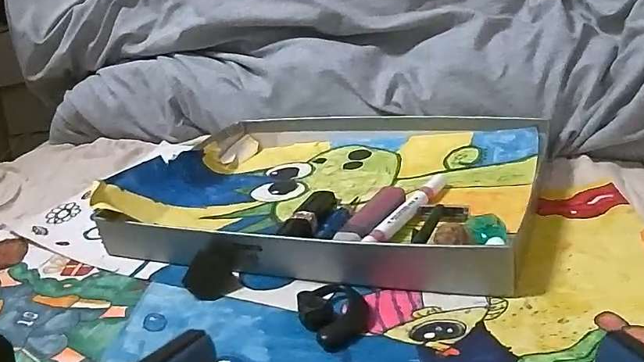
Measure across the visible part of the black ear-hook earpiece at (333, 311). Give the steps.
True size: about 3.9 cm
Opposite edges: (307, 328), (361, 295)
Size in pixels = sqrt((361 - 307)^2 + (328 - 295)^2) = 63 px
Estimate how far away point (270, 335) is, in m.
0.343
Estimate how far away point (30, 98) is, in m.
1.149
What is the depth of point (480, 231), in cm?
40.3
